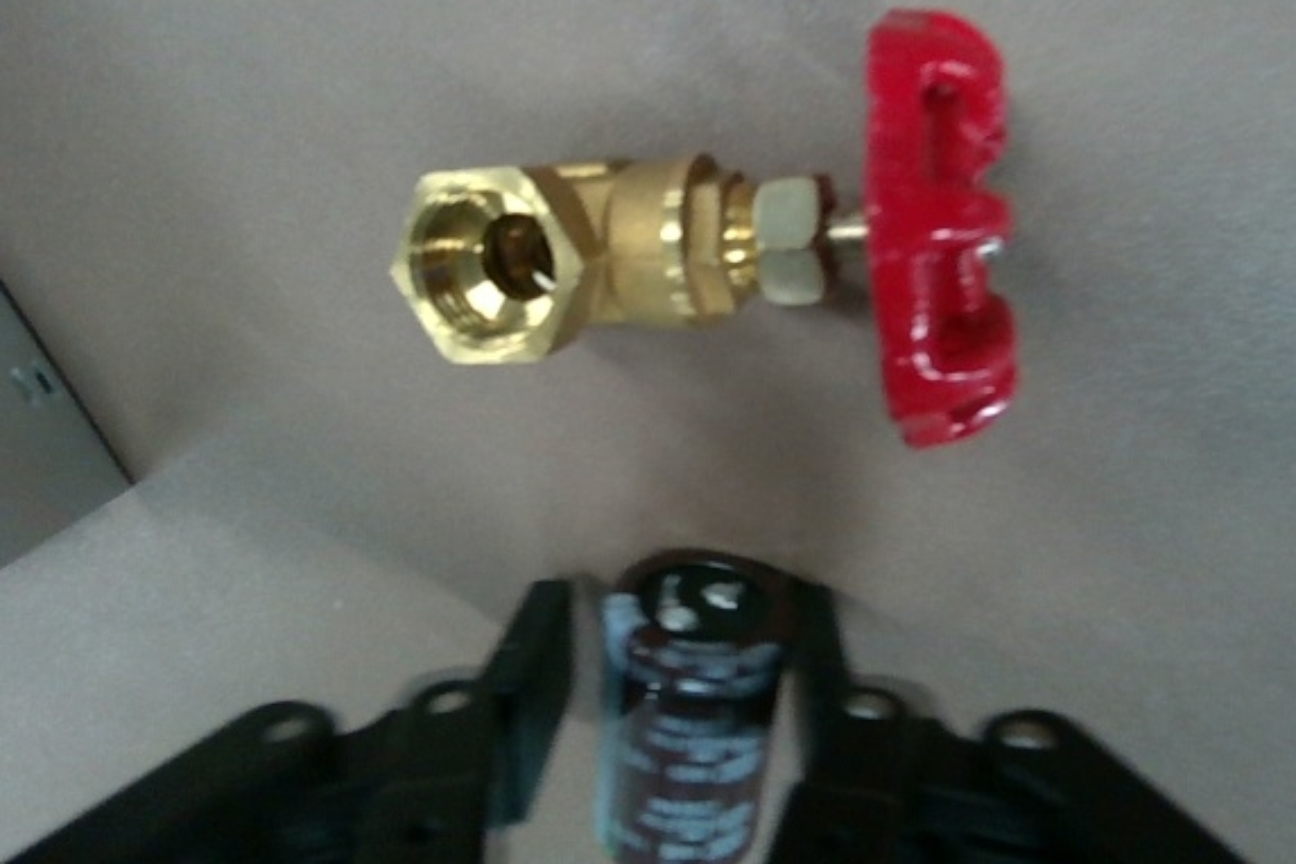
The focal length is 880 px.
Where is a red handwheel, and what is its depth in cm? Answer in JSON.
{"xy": [939, 231], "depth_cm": 8.8}
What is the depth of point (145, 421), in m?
0.162
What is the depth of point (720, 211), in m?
0.110
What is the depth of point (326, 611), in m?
0.171
